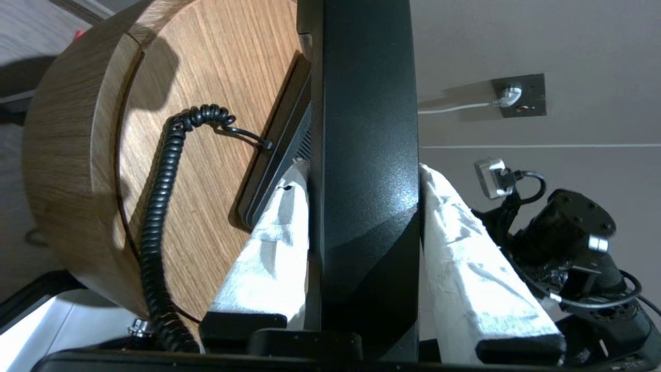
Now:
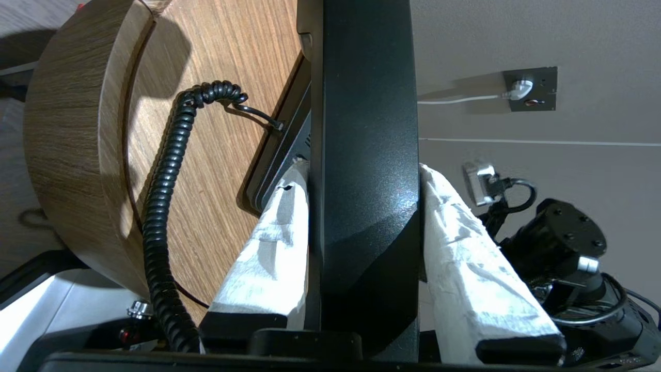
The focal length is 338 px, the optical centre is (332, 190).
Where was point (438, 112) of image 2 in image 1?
[431, 121]
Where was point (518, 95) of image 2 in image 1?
[507, 102]
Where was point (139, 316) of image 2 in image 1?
[140, 334]
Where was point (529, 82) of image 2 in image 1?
[517, 90]
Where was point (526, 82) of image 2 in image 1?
[515, 90]
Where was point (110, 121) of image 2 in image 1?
[102, 148]
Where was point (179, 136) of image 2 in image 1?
[170, 159]
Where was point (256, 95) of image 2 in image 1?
[245, 116]
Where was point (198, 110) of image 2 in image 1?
[187, 134]
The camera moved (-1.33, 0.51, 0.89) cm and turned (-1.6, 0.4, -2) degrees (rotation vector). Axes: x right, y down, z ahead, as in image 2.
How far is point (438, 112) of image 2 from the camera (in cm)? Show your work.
In image 1: (431, 121)
Lens distortion: small
Corrected for the turn = (431, 121) rotated by (1.6, -0.4, 2) degrees = (432, 115)
Shift in x = 432 - 438 = -6 px, too small to triangulate
Depth ≈ 89.6 cm
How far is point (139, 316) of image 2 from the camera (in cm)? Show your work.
In image 1: (140, 334)
Lens distortion: small
Corrected for the turn = (140, 334) rotated by (1.6, -0.4, 2) degrees = (134, 317)
Shift in x = 134 - 139 = -5 px, too small to triangulate
Depth ≈ 58.3 cm
